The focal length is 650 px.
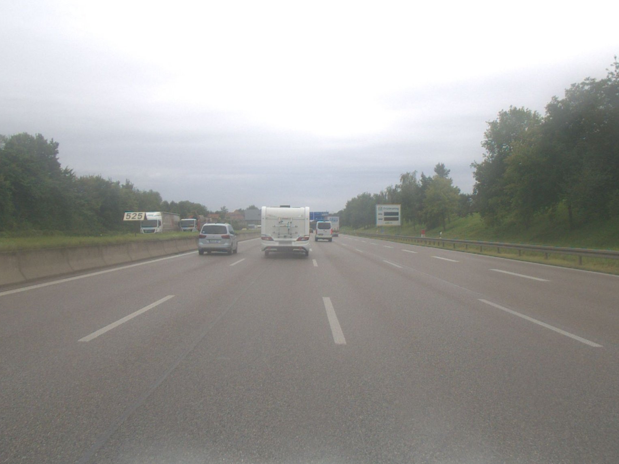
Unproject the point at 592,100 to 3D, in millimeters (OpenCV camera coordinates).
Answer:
(20622, -9131, 47465)

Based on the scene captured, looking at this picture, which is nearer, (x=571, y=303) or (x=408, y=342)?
(x=408, y=342)

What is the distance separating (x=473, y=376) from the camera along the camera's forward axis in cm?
690

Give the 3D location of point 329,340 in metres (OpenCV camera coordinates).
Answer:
(0.28, 1.43, 9.03)

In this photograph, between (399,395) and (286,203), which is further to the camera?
(286,203)

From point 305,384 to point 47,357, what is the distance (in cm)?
327

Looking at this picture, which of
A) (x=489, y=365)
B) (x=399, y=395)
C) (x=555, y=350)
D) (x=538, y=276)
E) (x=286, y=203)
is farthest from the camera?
(x=286, y=203)

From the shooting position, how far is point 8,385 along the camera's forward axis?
6250 mm

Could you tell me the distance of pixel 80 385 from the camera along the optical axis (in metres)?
6.24

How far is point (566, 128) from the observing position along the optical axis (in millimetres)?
57870

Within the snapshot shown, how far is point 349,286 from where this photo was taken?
56.6 ft

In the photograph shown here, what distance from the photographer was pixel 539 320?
11213 millimetres

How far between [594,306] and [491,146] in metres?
60.4

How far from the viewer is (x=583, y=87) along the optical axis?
188ft

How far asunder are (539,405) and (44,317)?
8163mm

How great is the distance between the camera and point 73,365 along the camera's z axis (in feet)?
23.4

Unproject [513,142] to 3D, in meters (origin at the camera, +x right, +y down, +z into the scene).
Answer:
(19.11, -8.02, 61.10)

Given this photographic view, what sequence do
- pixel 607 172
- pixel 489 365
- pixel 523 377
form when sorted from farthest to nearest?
pixel 607 172 > pixel 489 365 > pixel 523 377

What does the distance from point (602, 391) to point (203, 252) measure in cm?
2985

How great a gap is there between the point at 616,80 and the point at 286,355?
158ft

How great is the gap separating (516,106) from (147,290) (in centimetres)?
6268

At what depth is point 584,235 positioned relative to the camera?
54895 mm

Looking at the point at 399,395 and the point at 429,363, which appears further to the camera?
the point at 429,363
